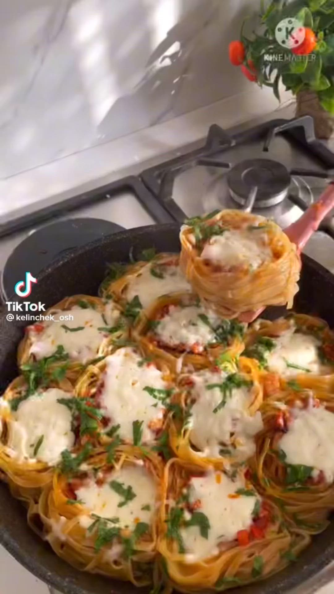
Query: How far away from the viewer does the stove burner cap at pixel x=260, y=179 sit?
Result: around 116.0 cm
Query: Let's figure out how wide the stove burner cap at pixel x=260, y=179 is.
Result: around 7.3 cm
